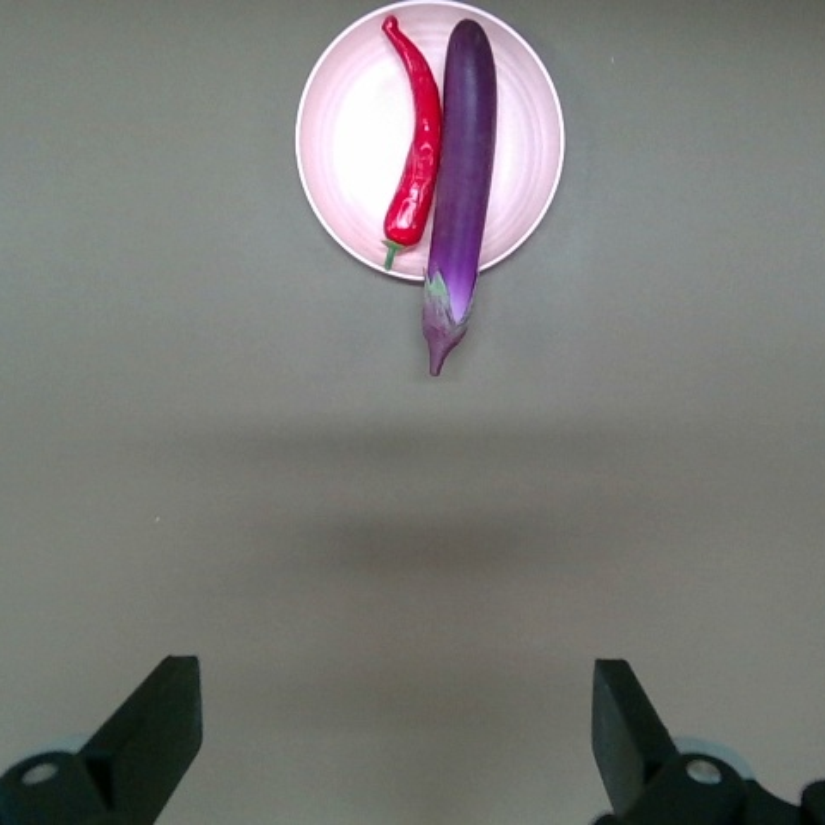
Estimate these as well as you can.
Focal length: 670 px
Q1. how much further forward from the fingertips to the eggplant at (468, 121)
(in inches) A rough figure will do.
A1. 12in

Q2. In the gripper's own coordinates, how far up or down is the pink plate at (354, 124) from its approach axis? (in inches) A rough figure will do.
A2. 10in up

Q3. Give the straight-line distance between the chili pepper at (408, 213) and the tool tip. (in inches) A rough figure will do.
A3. 15in

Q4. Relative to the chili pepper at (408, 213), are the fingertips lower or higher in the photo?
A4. lower

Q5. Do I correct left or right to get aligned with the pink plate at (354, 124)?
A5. left

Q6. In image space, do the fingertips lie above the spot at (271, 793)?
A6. yes

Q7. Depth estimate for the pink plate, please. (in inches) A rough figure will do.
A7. 20in

